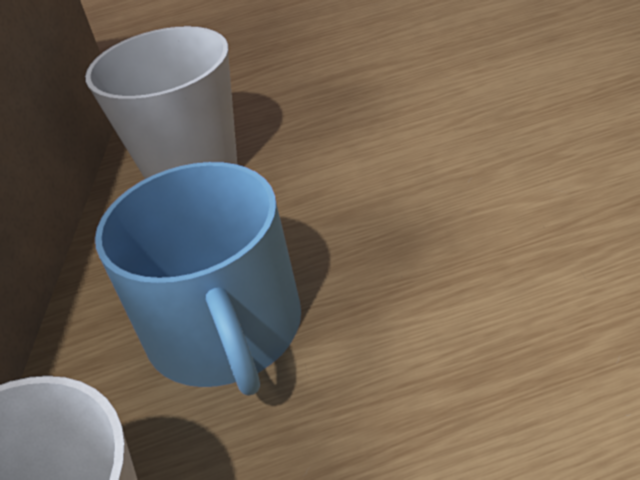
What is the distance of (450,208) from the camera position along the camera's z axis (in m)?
0.44

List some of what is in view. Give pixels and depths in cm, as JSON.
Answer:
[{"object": "cup", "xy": [176, 112], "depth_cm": 42.8}]

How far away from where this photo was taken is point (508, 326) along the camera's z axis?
0.36 m

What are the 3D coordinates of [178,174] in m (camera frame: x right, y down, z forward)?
(-0.075, -0.035, 0.378)

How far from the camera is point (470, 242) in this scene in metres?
0.41

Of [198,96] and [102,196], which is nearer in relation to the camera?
[198,96]

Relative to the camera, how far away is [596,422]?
31.8 centimetres

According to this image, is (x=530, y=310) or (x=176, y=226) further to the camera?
(x=176, y=226)

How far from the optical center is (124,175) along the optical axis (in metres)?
0.52

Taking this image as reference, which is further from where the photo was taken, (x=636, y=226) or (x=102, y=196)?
(x=102, y=196)

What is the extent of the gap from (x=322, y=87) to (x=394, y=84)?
0.191ft

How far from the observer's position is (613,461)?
303 mm

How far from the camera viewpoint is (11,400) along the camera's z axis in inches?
10.63

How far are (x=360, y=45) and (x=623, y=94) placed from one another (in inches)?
8.75

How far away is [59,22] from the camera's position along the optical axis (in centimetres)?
49.0

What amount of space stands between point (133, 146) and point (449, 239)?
20.8cm

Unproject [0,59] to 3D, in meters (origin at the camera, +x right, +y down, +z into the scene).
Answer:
(-0.182, -0.103, 0.403)

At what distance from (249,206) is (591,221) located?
0.20 meters
